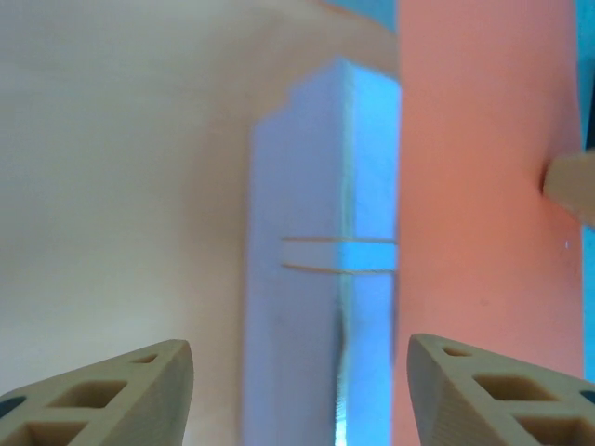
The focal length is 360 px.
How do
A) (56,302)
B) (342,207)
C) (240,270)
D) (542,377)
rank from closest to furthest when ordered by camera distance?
(542,377) < (342,207) < (56,302) < (240,270)

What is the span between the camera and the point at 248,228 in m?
0.160

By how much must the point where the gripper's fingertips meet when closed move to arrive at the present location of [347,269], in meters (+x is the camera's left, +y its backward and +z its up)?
(-0.014, -0.008, 0.020)

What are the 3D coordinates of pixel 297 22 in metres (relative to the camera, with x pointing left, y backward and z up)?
(-0.002, -0.176, 0.097)

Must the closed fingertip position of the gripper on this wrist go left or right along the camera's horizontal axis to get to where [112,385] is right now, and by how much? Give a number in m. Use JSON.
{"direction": "left", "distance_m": 0.037}

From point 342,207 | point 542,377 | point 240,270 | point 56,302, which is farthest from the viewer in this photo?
point 240,270

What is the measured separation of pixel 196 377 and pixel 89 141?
0.333 ft

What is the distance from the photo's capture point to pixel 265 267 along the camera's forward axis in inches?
5.60

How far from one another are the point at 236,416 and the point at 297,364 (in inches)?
2.46

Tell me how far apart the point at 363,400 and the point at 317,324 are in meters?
0.025

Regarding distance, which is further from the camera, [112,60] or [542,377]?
[112,60]

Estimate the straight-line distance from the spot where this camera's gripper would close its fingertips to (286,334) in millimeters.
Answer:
31

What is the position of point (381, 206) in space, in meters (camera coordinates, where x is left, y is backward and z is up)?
(-0.026, -0.108, 0.004)

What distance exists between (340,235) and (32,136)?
0.359 feet

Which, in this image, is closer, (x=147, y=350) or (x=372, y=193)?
(x=147, y=350)

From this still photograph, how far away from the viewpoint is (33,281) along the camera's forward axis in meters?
0.122

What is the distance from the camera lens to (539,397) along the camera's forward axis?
6.5cm

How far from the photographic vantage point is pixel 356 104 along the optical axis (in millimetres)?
104

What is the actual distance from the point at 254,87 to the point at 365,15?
86 mm

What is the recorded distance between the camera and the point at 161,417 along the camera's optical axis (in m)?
0.075

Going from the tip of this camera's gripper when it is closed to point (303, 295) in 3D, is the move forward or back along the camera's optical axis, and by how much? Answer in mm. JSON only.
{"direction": "forward", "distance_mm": 23}

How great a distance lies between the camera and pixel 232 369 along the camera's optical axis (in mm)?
157

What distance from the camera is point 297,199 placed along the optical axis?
12.3 cm

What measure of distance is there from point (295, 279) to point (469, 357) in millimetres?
59

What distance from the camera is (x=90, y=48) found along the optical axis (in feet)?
0.431

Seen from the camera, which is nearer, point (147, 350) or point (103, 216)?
point (147, 350)

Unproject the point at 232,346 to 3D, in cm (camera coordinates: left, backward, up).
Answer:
(2.6, -15.7, -5.4)
